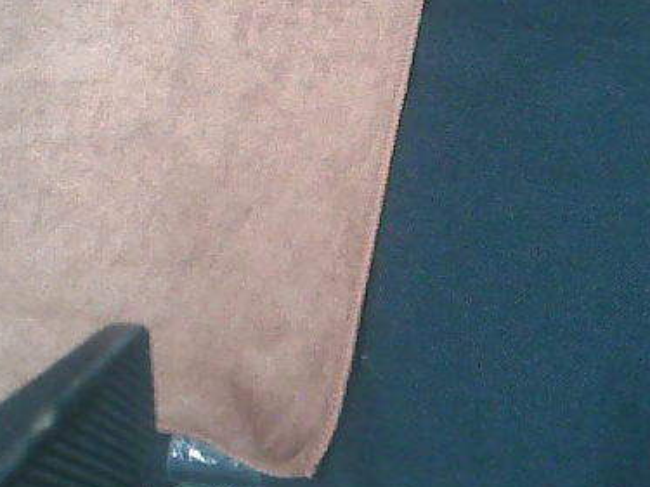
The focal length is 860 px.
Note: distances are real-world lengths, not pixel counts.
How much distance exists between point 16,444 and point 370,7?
16.35 inches

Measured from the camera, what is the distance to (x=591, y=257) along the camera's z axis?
1.293 feet

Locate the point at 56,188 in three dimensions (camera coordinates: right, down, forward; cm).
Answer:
(-14.1, -3.0, 47.3)

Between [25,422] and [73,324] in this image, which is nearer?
[25,422]

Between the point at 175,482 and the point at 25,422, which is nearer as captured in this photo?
the point at 25,422

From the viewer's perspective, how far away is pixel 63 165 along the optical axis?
0.478 meters

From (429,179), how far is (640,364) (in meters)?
0.132

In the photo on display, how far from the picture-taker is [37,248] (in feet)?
1.517

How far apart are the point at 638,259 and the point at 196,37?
0.882 ft

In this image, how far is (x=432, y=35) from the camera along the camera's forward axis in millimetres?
458

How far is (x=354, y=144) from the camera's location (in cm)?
44.4

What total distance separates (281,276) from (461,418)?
109 millimetres

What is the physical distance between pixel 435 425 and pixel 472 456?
2.0 centimetres

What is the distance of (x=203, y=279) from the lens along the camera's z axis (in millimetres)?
434

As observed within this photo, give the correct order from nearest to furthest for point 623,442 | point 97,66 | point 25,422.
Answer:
point 25,422 → point 623,442 → point 97,66

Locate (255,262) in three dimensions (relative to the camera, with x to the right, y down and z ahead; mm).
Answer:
(-33, 9, 430)

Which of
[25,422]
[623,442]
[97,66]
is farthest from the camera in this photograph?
[97,66]

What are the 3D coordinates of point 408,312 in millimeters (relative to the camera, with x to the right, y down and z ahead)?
(39, 32, 406)

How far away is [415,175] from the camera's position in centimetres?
43.0

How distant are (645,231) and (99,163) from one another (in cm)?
28.2

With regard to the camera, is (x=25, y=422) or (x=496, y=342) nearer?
(x=25, y=422)

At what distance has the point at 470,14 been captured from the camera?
45.8 centimetres

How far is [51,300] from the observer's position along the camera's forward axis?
44.9 cm
